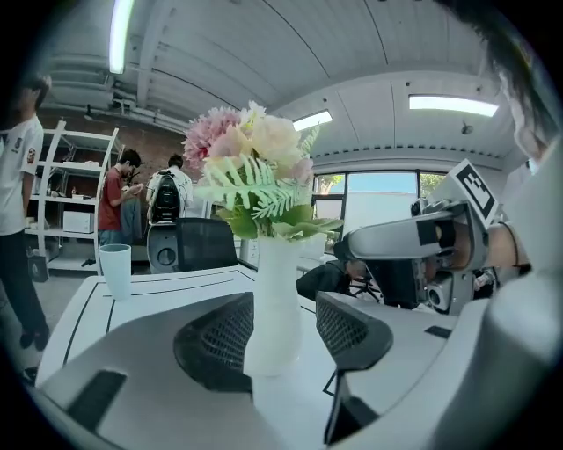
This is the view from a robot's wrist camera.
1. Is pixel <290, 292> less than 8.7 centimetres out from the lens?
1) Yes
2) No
2
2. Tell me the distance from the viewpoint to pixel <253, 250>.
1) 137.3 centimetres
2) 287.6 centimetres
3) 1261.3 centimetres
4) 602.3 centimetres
2
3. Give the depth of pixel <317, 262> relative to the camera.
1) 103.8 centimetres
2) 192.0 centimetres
2
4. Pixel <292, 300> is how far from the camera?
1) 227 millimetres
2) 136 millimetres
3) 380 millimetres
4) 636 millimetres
2
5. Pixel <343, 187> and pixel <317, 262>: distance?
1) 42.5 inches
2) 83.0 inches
2
